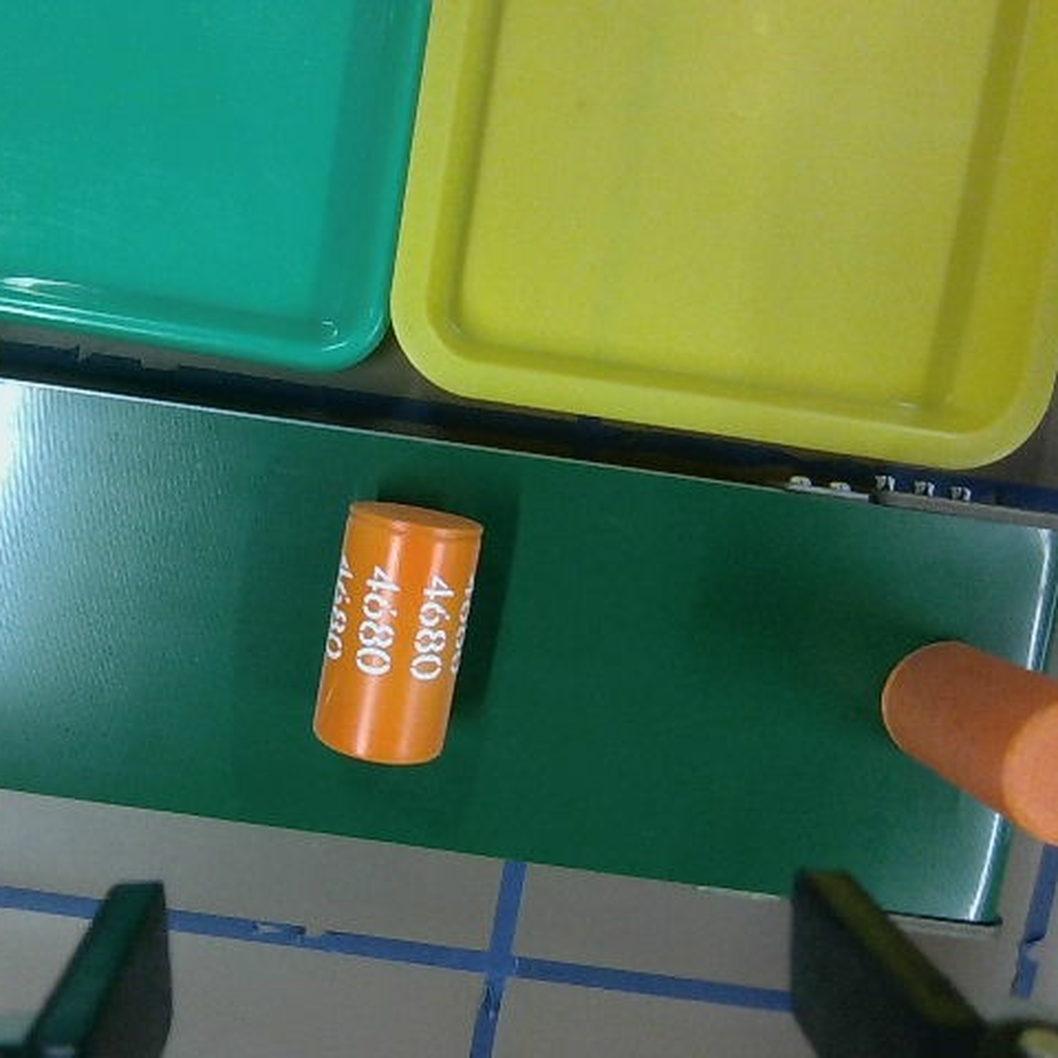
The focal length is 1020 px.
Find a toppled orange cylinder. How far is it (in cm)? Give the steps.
Pixel: (1001, 728)
Endpoints: (977, 796), (1030, 673)
Span in the image = sqrt((1030 - 977)^2 + (796 - 673)^2) = 134 px
Actual span: about 4.4 cm
Depth = focal length * actual span / span in the image = 1020 * 4.4 / 134 = 33.5 cm
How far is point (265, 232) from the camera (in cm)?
42.1
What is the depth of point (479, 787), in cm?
38.2
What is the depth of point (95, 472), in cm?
36.9
